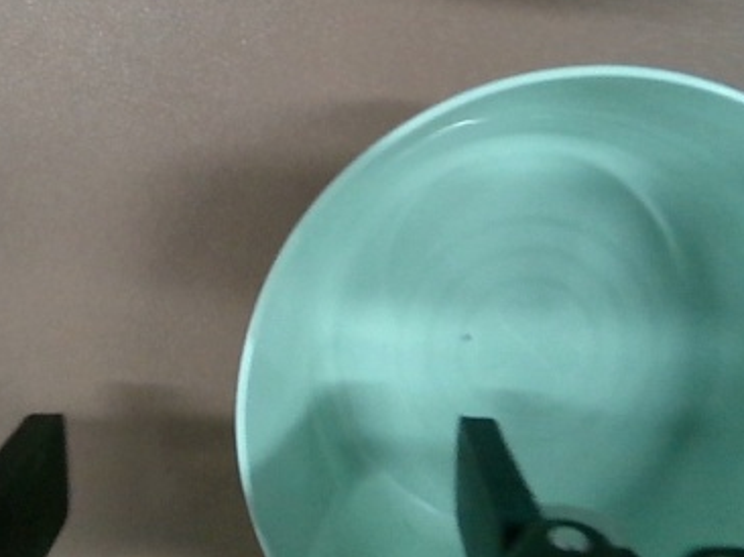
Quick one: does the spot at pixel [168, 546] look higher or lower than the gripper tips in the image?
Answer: lower
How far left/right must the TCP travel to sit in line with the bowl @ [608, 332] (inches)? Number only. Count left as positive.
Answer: -3.1
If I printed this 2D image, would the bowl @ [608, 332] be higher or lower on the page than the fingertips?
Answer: higher
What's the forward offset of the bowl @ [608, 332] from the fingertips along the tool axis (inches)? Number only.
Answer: 0.6
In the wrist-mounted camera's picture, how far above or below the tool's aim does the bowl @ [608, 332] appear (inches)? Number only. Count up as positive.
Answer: 1.0
